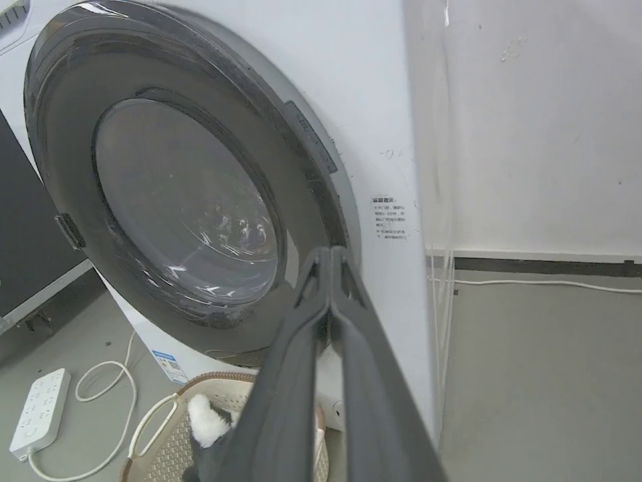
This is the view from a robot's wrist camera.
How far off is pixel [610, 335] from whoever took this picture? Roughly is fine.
66 cm
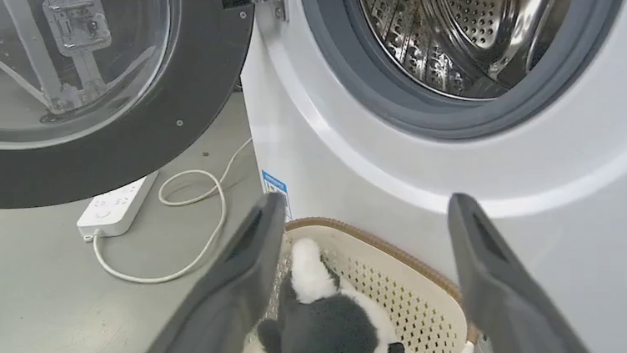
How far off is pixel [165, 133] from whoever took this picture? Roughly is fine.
52 cm
